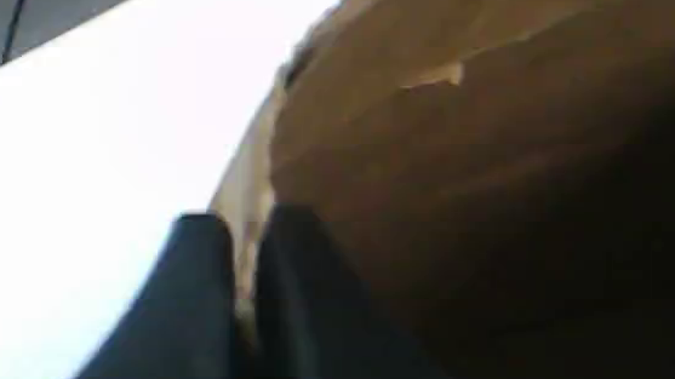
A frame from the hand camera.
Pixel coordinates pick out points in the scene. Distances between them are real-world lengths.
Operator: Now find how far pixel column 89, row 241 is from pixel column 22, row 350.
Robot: ~4.0 centimetres
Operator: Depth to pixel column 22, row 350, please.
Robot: ~35.0 centimetres
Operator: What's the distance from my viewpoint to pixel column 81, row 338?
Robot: ~35.3 centimetres
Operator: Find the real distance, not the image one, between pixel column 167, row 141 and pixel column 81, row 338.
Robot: ~7.2 centimetres
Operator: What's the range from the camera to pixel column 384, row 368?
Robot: ~8.7 centimetres
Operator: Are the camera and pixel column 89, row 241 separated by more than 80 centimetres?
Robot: No
